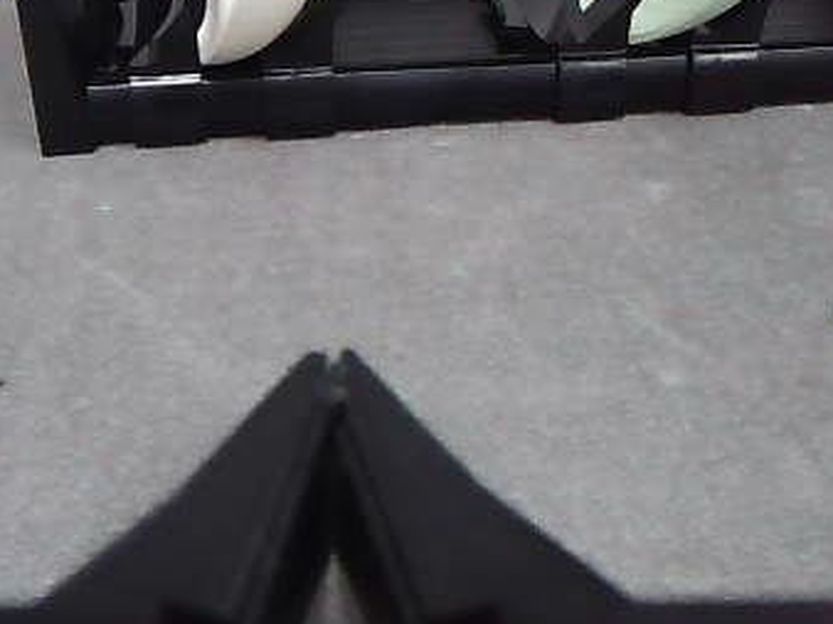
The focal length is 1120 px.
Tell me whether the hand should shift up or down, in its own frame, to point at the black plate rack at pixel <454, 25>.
It's down in the gripper's frame.
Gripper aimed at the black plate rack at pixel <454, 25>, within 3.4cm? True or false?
false
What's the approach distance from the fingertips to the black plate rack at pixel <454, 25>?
Estimated 12.1in.
